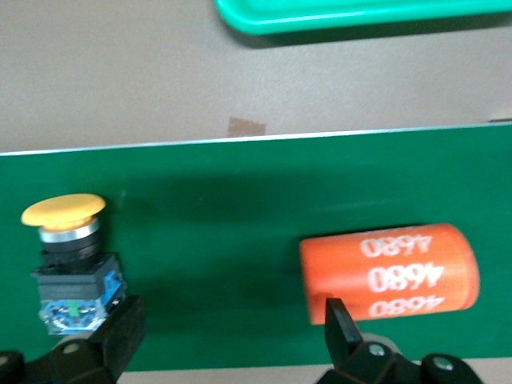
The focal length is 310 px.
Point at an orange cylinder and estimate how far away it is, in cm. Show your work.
Location: (389, 272)
Endpoints: (304, 282), (476, 264)
Size in the image = √((476 - 304)² + (282 - 264)²) = 173 px
Real size ≈ 8.7 cm
Distance from the camera = focal length × real size / size in the image = 310 × 8.7 / 173 = 15.6 cm
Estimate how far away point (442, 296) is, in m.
0.15
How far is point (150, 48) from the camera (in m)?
0.23
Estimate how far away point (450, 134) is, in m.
0.17
